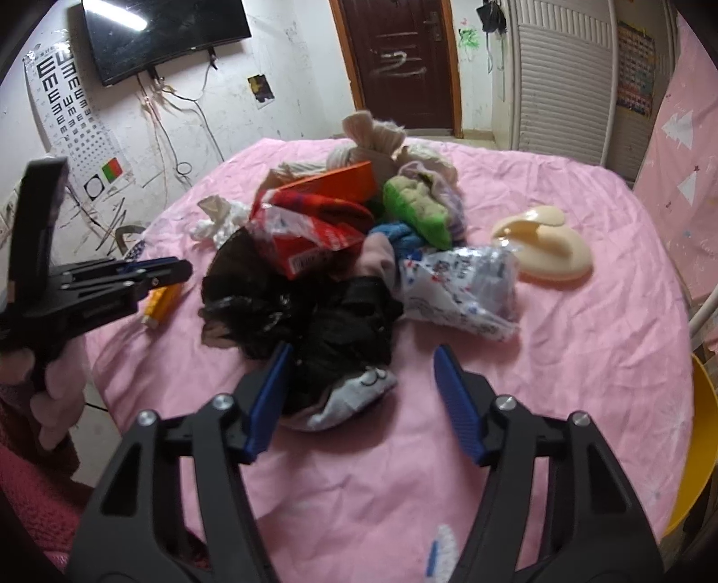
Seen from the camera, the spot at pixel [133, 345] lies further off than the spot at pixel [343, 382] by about 58mm.
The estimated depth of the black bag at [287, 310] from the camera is 120mm.
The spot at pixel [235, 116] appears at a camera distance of 1146mm.
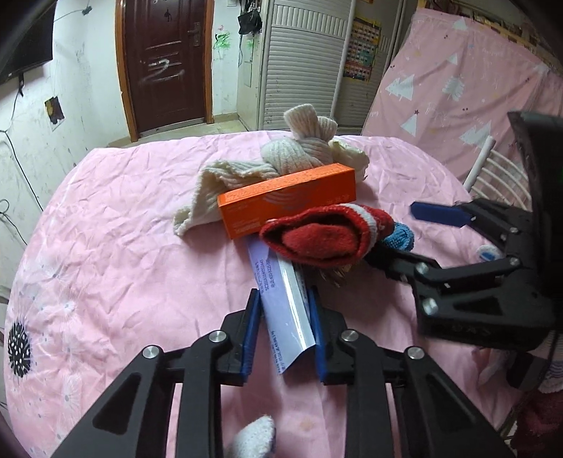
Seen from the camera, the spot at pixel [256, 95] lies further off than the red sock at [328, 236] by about 1421mm.
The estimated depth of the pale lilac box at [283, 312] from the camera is 98mm.
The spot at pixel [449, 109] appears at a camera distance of 869mm.
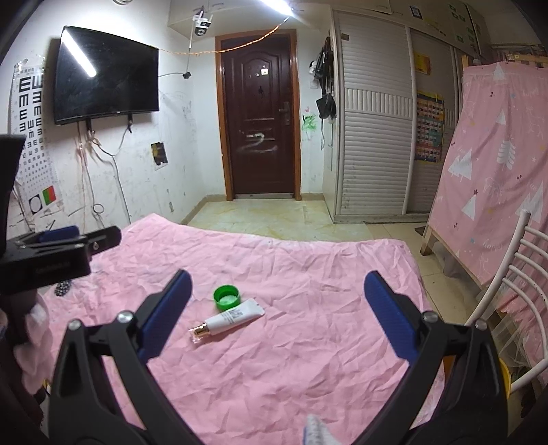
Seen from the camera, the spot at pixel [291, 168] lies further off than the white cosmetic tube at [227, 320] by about 2170mm.
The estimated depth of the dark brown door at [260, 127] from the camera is 2198mm.
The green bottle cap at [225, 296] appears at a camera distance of 243mm.
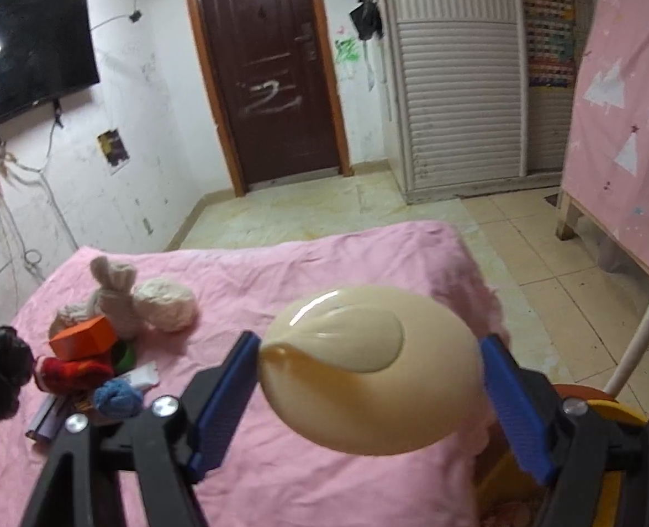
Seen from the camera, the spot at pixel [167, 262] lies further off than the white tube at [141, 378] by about 131mm.
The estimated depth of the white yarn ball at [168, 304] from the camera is 253mm.
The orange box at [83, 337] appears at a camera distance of 217mm.
